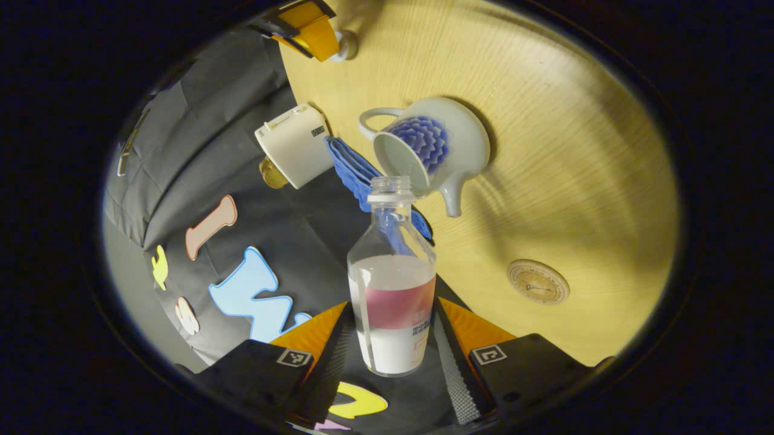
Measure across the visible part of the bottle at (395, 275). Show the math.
True size: about 5.1 cm
Edges: (349, 278), (435, 274)
Size in pixels = sqrt((435 - 349)^2 + (278 - 274)^2) = 86 px
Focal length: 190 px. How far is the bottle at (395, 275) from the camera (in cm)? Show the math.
Distance = focal length * true size / size in pixels = 190 * 5.1 / 86 = 11.3 cm
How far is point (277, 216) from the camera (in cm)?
52.2
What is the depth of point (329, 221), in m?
0.52
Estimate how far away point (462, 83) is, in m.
0.10
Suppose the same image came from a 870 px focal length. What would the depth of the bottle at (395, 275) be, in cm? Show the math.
Distance = focal length * true size / size in pixels = 870 * 5.1 / 86 = 51.6 cm
